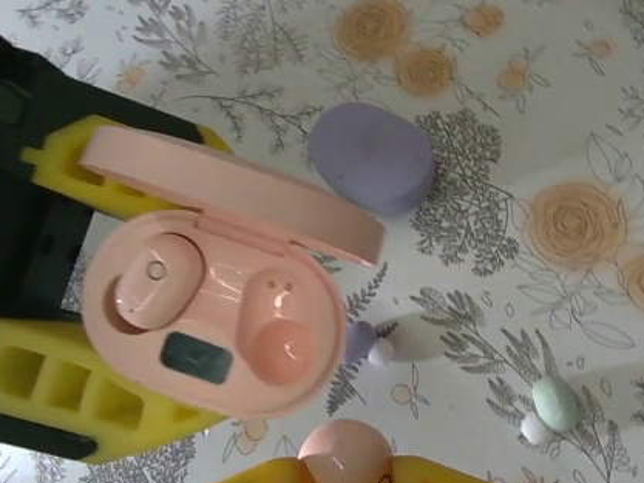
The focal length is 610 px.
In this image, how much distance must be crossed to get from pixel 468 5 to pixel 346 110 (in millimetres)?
93

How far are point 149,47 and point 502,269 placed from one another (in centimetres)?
24.1

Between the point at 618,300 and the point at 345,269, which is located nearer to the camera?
the point at 618,300

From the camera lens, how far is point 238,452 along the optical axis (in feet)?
0.870

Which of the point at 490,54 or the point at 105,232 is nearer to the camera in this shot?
the point at 490,54

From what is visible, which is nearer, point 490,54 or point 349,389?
point 349,389

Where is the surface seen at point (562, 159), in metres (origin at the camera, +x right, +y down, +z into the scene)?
(0.108, -0.037, 0.269)

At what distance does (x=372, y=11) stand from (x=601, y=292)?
0.609 ft

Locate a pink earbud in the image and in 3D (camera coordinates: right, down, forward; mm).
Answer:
(345, 482), at (3, 34, 84)

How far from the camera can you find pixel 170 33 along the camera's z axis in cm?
35.7

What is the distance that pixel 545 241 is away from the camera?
25.9cm

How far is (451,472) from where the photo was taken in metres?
0.081

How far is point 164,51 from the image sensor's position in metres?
0.354

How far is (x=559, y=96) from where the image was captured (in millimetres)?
279

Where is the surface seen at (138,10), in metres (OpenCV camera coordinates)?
(-0.111, -0.140, 0.371)

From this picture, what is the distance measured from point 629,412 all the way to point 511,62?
168mm

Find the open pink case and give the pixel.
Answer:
(218, 307)

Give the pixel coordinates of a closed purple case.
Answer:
(372, 156)

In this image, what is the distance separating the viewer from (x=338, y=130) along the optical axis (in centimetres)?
27.5

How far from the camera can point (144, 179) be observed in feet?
0.335

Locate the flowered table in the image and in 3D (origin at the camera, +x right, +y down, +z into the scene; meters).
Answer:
(643,74), at (0.147, -0.076, 0.272)

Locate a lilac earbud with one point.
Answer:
[365, 343]

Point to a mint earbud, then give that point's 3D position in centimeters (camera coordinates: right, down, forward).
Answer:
[553, 403], at (8.8, 6.2, 22.5)
